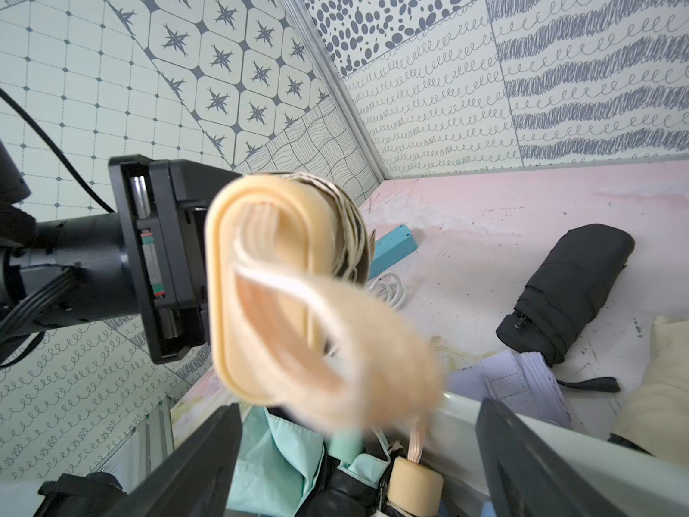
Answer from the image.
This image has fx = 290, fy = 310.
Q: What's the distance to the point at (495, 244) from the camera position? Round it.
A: About 42 centimeters.
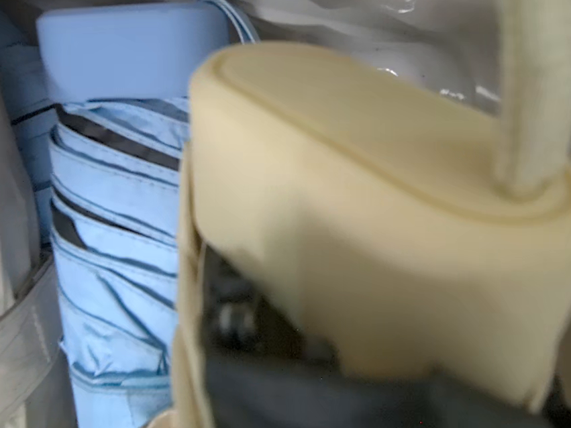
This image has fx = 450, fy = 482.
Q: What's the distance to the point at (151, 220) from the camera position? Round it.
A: About 13 centimeters.
